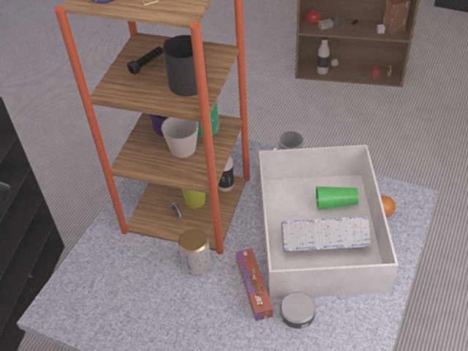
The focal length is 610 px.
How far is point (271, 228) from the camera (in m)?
1.65
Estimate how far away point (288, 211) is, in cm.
168.6
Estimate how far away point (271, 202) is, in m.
1.71
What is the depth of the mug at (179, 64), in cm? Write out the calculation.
Physical span: about 12.8 cm
Opposite edges: (176, 36), (183, 95)
Span in pixels = sqrt((183 - 176)^2 + (95 - 36)^2) = 59 px
Depth = focal length * physical span / span in pixels = 610 * 12.8 / 59 = 132.3 cm
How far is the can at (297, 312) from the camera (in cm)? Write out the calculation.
Physical span: about 8.7 cm
Opposite edges: (297, 292), (297, 328)
Span in pixels = 328 - 292 = 36 px
Depth = focal length * physical span / span in pixels = 610 * 8.7 / 36 = 147.4 cm
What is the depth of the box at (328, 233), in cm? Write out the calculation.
Physical span: about 22.0 cm
Opposite edges: (281, 236), (369, 231)
Span in pixels = sqrt((369 - 281)^2 + (236 - 231)^2) = 88 px
Depth = focal length * physical span / span in pixels = 610 * 22.0 / 88 = 152.5 cm
